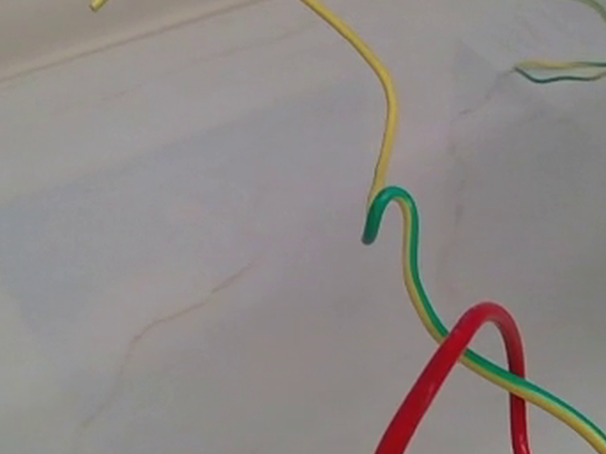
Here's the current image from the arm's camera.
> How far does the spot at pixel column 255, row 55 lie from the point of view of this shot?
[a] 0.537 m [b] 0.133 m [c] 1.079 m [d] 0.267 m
a
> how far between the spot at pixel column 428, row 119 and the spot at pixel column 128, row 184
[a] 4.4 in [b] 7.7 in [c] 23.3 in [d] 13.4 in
b
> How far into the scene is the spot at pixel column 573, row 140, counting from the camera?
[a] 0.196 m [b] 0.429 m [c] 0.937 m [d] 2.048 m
b
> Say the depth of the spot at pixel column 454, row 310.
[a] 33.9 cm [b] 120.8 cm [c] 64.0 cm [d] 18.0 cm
a
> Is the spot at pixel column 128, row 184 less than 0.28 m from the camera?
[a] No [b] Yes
a
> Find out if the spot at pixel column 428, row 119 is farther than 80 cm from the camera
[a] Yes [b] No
b
